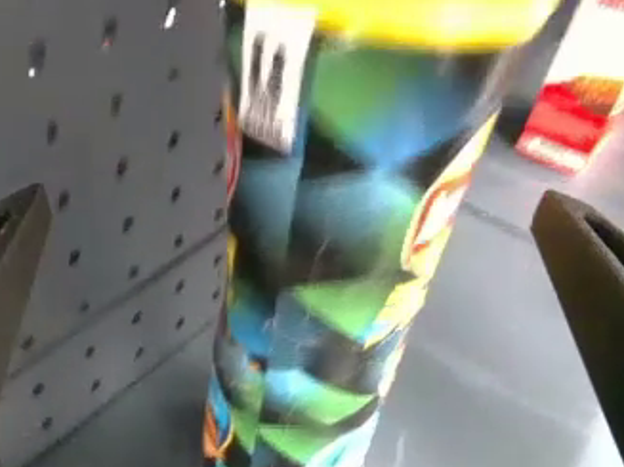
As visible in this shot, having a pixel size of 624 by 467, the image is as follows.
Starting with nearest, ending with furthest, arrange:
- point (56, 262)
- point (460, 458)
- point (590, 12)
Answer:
point (56, 262), point (460, 458), point (590, 12)

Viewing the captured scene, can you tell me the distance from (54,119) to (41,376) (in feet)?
0.342

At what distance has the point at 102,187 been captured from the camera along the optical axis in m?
0.208

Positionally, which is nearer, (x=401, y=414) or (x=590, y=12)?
(x=401, y=414)

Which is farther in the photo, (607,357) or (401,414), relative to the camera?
(401,414)

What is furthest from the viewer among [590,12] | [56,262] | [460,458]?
[590,12]

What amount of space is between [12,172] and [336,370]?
0.108m

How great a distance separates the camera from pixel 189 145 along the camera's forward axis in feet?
0.765

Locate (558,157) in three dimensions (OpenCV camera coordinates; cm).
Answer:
(17.2, -5.4, 46.4)

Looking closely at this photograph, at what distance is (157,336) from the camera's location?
11.00 inches

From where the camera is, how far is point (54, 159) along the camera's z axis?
7.19 inches

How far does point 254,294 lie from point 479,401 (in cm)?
16.1

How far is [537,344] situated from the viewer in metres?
0.318

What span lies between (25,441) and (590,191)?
0.378m

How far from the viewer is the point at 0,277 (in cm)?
9.9

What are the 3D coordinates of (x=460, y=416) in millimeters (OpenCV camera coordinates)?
(63, 79, 275)

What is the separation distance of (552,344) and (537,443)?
6.3 cm

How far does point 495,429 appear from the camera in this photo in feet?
0.894

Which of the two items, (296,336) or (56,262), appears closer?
(296,336)

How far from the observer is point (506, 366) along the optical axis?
0.989 ft

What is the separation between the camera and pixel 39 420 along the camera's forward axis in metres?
0.232

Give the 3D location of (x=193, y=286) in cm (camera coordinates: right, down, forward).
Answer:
(-5.5, 2.5, 28.2)

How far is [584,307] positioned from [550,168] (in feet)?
1.195
